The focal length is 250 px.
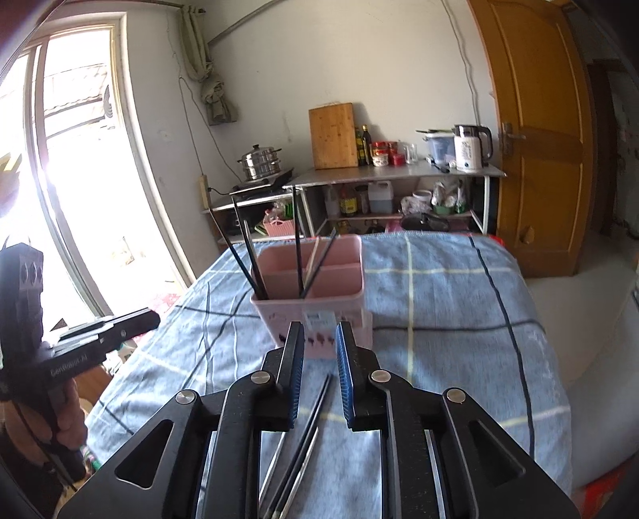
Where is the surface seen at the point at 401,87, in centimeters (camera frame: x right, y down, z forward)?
(52.7, -113.6, 117.2)

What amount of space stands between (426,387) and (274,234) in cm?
135.5

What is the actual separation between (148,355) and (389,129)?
165.4 cm

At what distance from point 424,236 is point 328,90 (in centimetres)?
135.4

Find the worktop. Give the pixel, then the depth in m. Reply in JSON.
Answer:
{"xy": [439, 295], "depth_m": 0.385}

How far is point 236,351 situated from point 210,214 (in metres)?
1.471

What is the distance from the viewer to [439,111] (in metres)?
1.179

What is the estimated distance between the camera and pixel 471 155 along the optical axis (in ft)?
2.996

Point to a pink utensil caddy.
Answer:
[315,287]

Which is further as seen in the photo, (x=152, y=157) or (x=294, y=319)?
(x=152, y=157)

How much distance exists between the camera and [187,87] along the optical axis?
1.188 m

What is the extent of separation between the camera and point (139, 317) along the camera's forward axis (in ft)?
0.540

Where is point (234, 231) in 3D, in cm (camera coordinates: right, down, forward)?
(-59.7, -26.2, 168.5)

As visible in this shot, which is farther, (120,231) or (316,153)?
(120,231)

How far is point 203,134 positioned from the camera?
1431 millimetres

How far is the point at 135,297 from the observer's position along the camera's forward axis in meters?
2.219

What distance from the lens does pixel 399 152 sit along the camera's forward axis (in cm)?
139.0

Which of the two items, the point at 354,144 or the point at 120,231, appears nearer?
the point at 354,144

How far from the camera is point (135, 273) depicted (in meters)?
2.850
